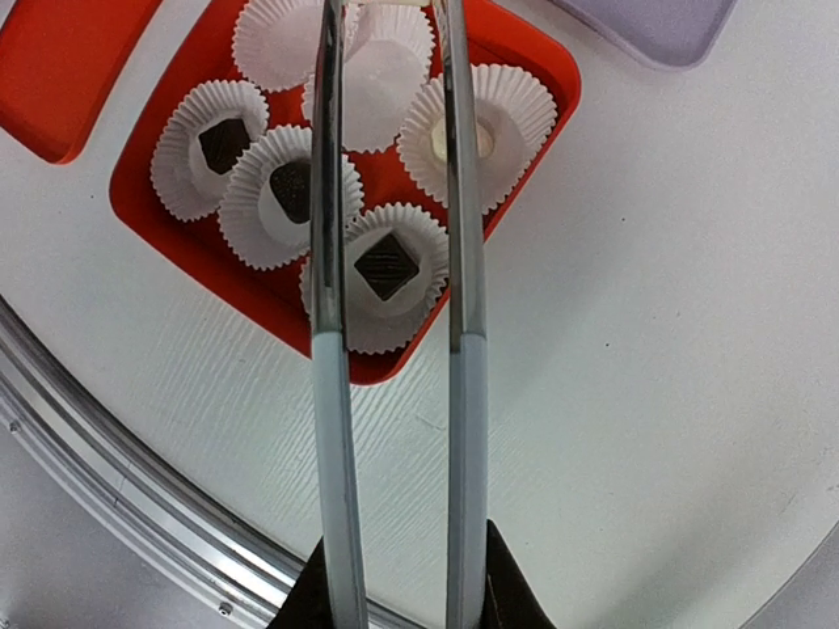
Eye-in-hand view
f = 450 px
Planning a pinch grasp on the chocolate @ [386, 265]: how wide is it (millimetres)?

around 27 mm

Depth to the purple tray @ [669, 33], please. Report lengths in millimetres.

around 207 mm

